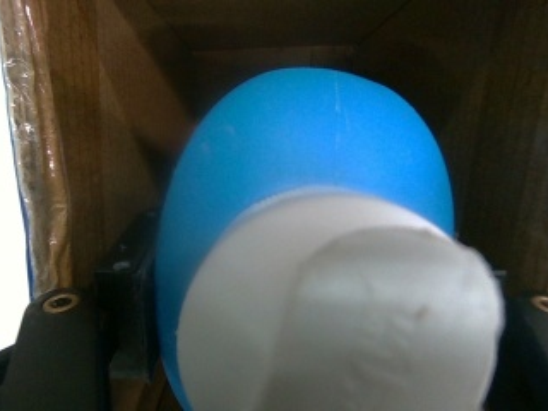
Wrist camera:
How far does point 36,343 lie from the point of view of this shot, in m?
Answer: 0.061 meters
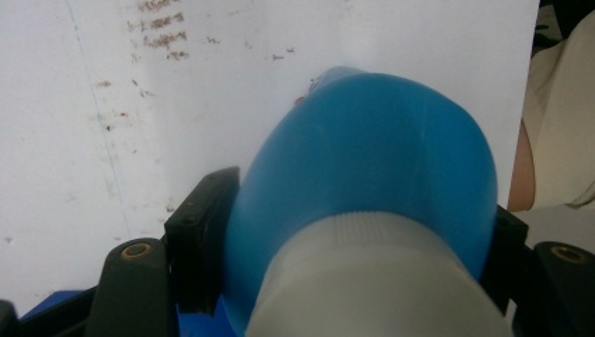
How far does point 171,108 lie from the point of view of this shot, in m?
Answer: 0.209 meters
